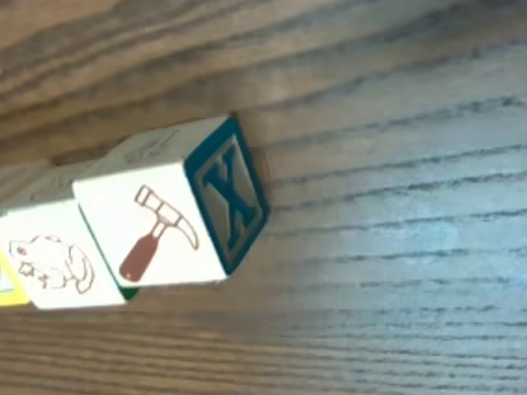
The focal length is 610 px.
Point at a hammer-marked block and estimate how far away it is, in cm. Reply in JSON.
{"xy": [175, 207], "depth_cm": 12.9}
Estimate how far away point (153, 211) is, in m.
0.131
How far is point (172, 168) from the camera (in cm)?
12.4
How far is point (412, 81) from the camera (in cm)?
12.8
